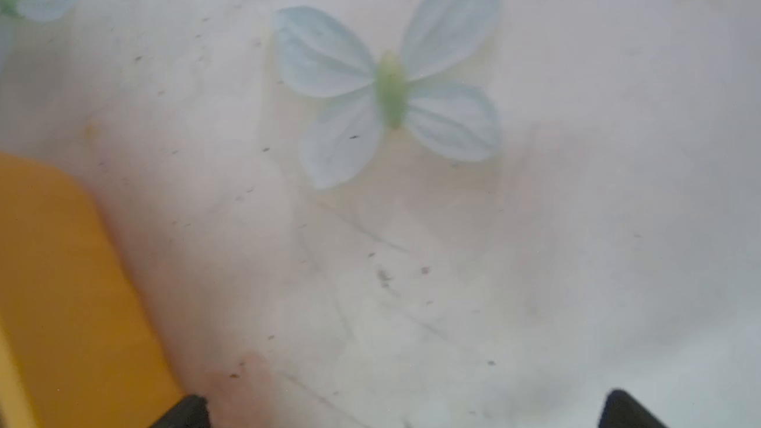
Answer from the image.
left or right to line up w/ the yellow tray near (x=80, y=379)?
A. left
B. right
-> A.
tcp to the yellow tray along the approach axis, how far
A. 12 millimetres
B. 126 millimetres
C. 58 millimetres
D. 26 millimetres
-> D.
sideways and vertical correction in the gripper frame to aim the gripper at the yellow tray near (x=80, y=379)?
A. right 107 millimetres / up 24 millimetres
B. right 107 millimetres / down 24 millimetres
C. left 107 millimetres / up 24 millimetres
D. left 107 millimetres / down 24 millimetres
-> D.
